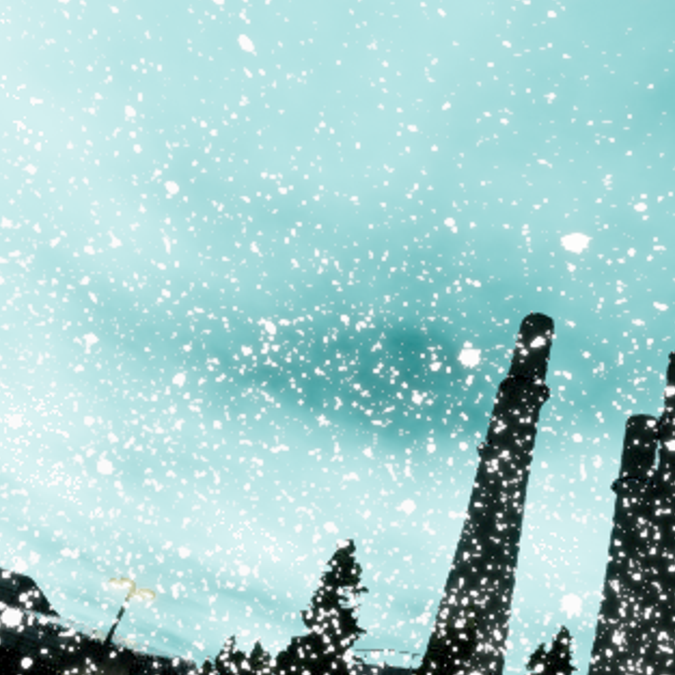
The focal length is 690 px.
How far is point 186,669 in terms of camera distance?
4538 cm

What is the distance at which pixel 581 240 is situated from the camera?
4571 mm

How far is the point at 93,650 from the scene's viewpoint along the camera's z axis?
36.0 m

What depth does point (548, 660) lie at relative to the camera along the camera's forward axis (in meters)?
37.9
